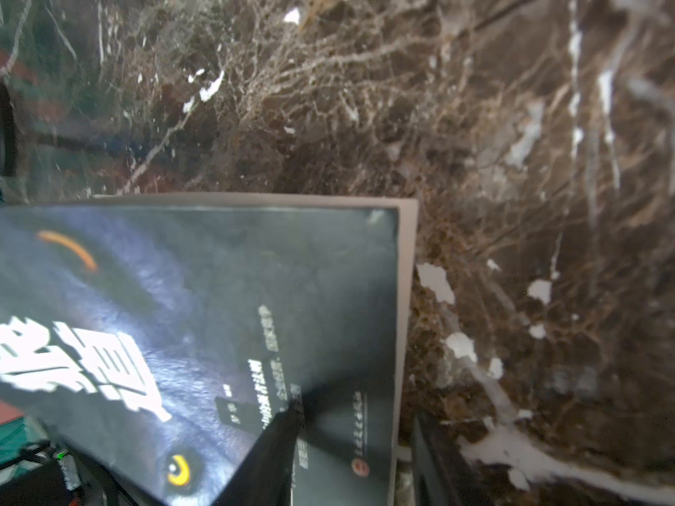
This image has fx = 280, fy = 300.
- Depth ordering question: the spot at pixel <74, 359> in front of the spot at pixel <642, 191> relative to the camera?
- No.
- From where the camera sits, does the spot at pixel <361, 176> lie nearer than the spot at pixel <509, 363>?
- No.
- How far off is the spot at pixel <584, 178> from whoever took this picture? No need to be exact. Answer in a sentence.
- In this image, the depth of the spot at pixel <584, 178> is roughly 7 cm.
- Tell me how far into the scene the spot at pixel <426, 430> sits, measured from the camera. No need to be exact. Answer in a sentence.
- The photo places the spot at pixel <426, 430> at a depth of 7 cm.
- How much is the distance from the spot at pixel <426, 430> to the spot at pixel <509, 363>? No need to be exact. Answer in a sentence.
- The actual distance between the spot at pixel <426, 430> and the spot at pixel <509, 363> is close to 3 cm.
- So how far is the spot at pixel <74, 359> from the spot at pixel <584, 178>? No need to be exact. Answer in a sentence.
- distance from the spot at pixel <74, 359> to the spot at pixel <584, 178> is roughly 20 cm
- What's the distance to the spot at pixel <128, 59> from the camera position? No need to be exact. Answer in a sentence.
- As far as I can tell, the spot at pixel <128, 59> is 20 cm from the camera.
